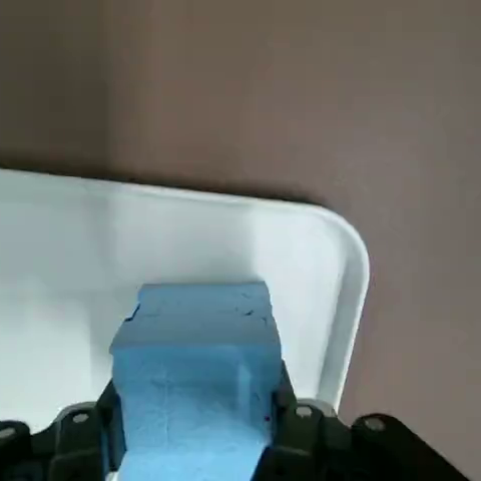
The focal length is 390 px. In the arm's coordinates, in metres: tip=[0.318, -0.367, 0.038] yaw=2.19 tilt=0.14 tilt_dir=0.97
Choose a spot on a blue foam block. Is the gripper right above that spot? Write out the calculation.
Blue foam block: at (198, 346)
Spot straight below the gripper: (205, 378)
Error right in the image ≈ -0.002 m
Error up in the image ≈ 0.027 m
Image right, in the arm's axes = (cos(yaw), sin(yaw)) = (cos(2.19), sin(2.19)) = (-0.580, 0.814)
Image up, in the arm's axes = (-sin(yaw), cos(yaw)) = (-0.814, -0.580)
Move = error right * image right + error up * image up = -0.002 * (-0.580, 0.814) + 0.027 * (-0.814, -0.580) = (-0.021, -0.017) m
New position = tip + move = (0.318, -0.367) + (-0.021, -0.017) = (0.297, -0.384) m
Length of the move = sqrt((-0.021)^2 + (-0.017)^2) = 0.027 m
Lined up (within 0.02 m)? 0.027 >= 0.02, so no
